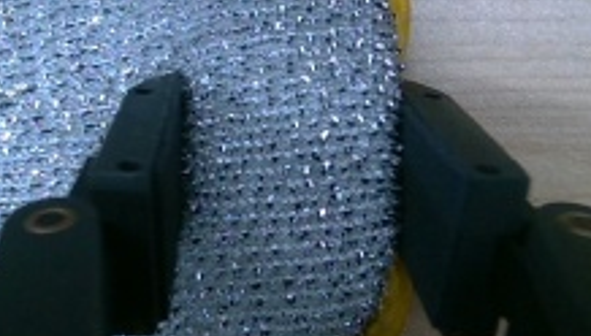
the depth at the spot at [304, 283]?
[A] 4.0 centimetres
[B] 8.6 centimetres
[B]
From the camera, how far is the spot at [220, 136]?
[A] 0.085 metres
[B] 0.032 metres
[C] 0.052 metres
[A]
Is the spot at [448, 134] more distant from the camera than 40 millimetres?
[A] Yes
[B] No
[A]
